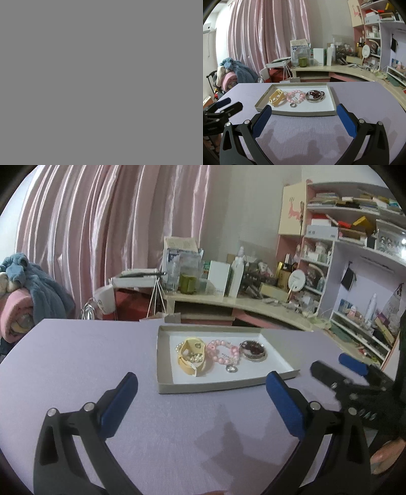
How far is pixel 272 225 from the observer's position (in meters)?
1.018

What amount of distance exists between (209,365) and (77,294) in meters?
1.083

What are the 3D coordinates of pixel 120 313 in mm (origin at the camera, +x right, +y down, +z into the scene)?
(-389, -82, 666)

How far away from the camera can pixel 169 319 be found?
701mm

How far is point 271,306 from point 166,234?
2.753 feet

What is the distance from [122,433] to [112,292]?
0.580 meters

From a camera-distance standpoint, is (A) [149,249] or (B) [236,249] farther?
(B) [236,249]

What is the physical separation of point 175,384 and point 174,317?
0.526 metres

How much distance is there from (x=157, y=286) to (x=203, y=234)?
54.8cm

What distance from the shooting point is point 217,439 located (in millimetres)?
175

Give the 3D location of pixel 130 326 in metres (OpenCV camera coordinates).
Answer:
(-0.200, -0.013, 0.405)

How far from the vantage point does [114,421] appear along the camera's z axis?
65mm

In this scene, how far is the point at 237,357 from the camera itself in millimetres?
336

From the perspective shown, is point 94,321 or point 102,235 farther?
point 102,235

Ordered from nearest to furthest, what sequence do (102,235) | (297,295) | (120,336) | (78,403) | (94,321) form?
1. (78,403)
2. (120,336)
3. (94,321)
4. (102,235)
5. (297,295)

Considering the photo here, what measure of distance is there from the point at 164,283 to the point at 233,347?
55.9cm

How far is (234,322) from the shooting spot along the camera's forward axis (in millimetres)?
901

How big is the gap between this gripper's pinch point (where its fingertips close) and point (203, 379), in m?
0.156

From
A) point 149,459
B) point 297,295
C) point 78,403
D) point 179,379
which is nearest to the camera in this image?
point 149,459

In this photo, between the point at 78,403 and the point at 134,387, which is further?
the point at 78,403

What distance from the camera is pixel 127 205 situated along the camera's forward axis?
2.288ft

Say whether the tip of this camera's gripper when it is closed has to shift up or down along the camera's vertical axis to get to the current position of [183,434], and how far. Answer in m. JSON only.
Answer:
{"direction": "down", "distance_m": 0.105}

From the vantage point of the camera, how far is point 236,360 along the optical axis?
33.6 centimetres

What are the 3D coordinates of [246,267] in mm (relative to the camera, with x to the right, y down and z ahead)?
(315, -446, 1012)

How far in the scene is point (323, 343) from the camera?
508mm

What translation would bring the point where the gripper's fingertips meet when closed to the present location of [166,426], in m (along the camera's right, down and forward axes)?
(-0.049, 0.098, 0.051)

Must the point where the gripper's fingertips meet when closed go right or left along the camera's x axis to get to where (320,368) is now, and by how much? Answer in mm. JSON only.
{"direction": "right", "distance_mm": 120}
